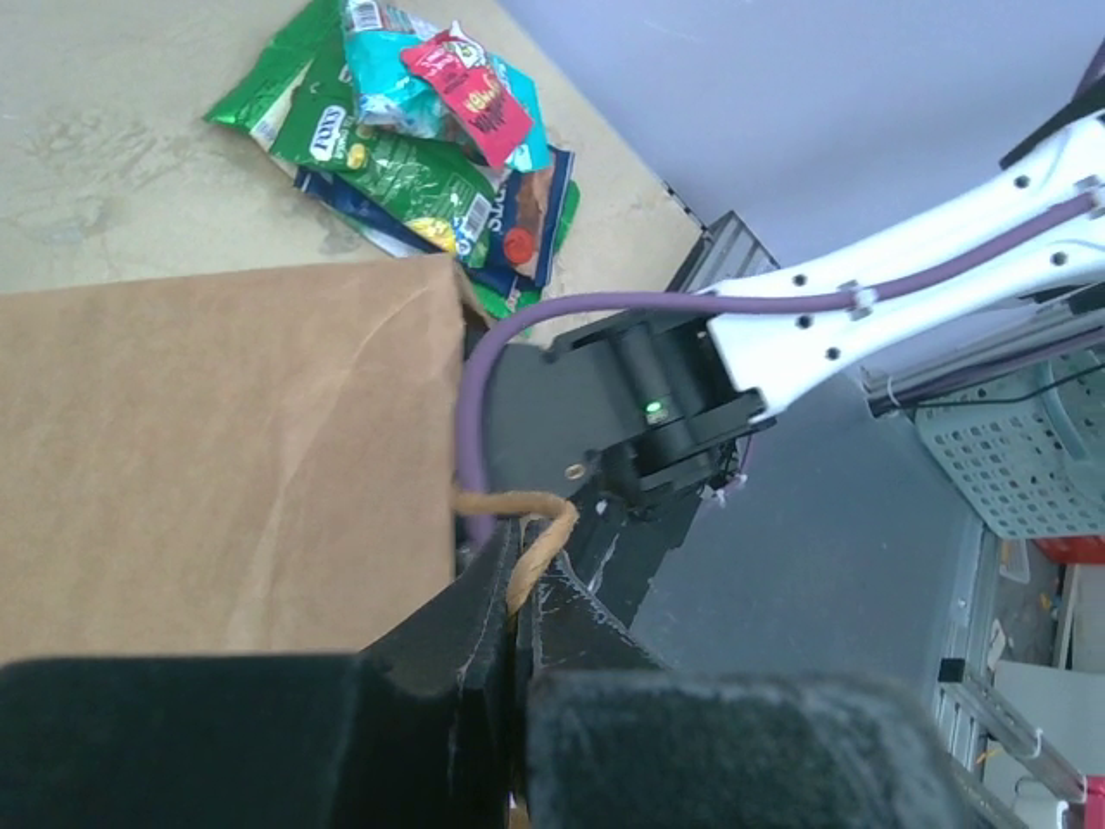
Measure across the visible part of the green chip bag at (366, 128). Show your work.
Real size ≈ 15.9 cm
Edges: (298, 90), (492, 200)
Size in pixels = √((492 - 298)² + (200 - 90)²) = 223 px
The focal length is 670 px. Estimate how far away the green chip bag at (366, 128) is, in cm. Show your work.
Depth = focal length × real size / size in pixels = 670 × 15.9 / 223 = 47.8 cm
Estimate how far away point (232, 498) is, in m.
0.201
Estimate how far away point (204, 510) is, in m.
0.201
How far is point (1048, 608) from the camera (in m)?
2.606
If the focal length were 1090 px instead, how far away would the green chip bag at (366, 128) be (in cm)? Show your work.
Depth = focal length × real size / size in pixels = 1090 × 15.9 / 223 = 77.7 cm
